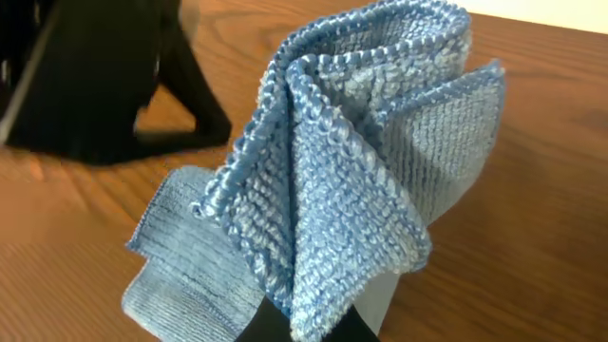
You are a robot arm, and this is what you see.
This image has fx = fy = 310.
Which one is closer up, the spot at (288, 18) or the spot at (417, 291)? -> The spot at (417, 291).
nearer the camera? the spot at (150, 300) or the spot at (85, 194) -> The spot at (150, 300).
What's the 3D distance the spot at (537, 39) to the spot at (507, 161)? Say it as you would aloud. -> Six inches.
